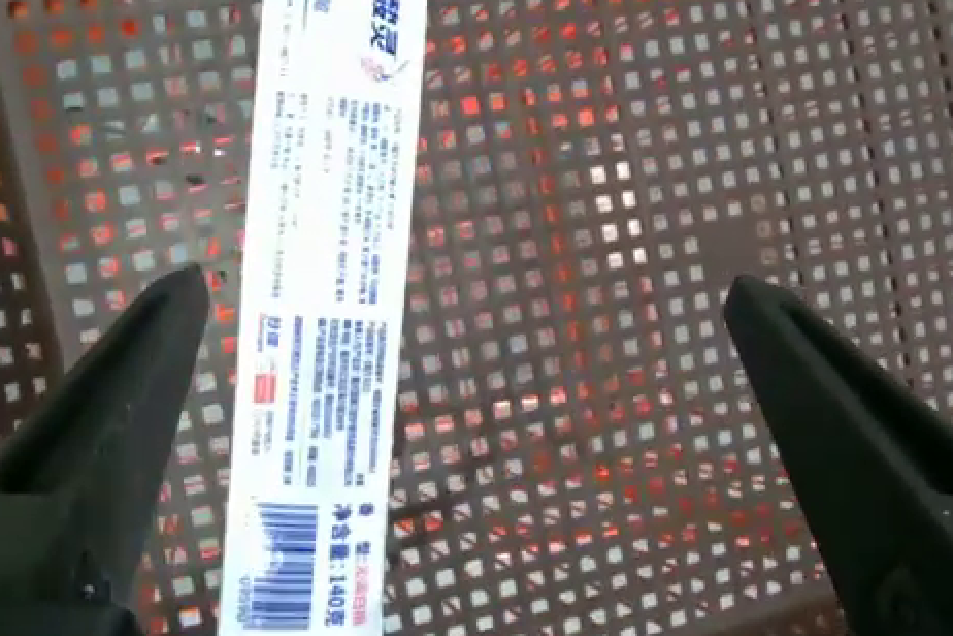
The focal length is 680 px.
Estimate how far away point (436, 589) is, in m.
0.245
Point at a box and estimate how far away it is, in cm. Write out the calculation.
Position in the image: (320, 292)
Edge pixels: (242, 294), (402, 306)
Apparent span = sqrt((402 - 242)^2 + (306 - 294)^2) = 160 px
Physical span: about 4.1 cm
Depth = focal length * physical span / apparent span = 680 * 4.1 / 160 = 17.4 cm
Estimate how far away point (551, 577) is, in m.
0.254
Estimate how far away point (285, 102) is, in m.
0.173
